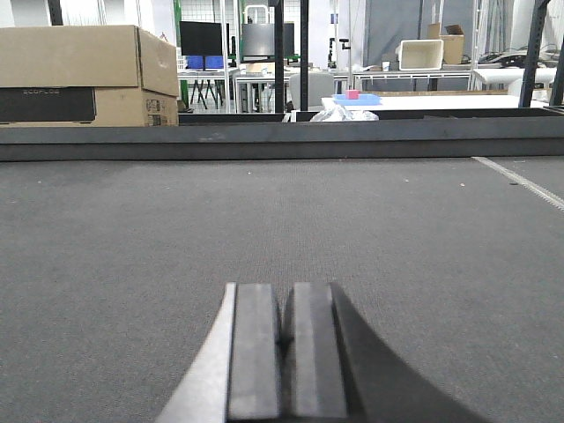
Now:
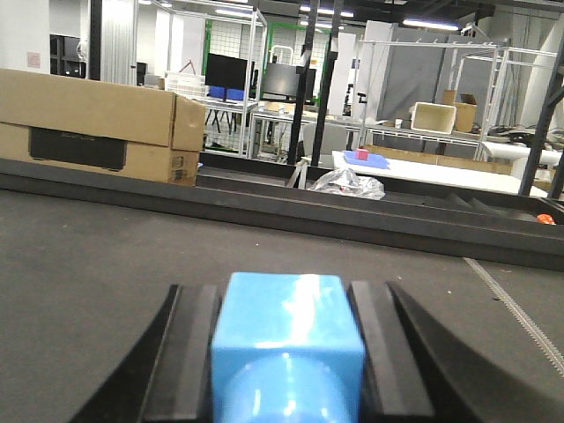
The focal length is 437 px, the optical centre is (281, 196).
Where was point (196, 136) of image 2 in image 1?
[170, 78]
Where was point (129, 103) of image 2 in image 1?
[88, 45]
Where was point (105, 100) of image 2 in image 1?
[62, 47]
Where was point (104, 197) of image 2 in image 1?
[80, 154]
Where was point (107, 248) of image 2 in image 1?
[86, 194]
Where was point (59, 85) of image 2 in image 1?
[12, 37]
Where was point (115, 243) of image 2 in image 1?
[95, 189]
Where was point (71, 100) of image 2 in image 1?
[26, 53]
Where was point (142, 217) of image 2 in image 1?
[123, 166]
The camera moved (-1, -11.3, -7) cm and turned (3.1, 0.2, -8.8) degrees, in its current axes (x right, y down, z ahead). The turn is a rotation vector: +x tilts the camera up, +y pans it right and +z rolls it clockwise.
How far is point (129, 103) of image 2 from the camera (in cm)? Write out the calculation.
Same point in image 1: (88, 45)
Lens distortion: small
Without the rotation = (88, 45) rotated by (-3.1, -0.2, 8.8) degrees = (113, 44)
Parallax in y = 44 - 103 = -59 px
Pixels from centre = 44 - 196 = -152 px
Depth = (focal length × move down - pixels from centre × move ahead) / parallax = (437 × (-11.3) - (-152) × (-7)) / (-59) = (-4938.1 - 1064) / (-59) = -6002.1 / (-59) = 101.7 cm
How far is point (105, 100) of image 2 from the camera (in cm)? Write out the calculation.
Same point in image 1: (62, 47)
Lens distortion: small
Without the rotation = (62, 47) rotated by (-3.1, -0.2, 8.8) degrees = (87, 42)
Parallax in y = 42 - 100 = -58 px
Pixels from centre = 42 - 196 = -154 px
Depth = (focal length × move down - pixels from centre × move ahead) / parallax = (437 × (-11.3) - (-154) × (-7)) / (-58) = (-4938.1 - 1078) / (-58) = -6016.1 / (-58) = 103.7 cm
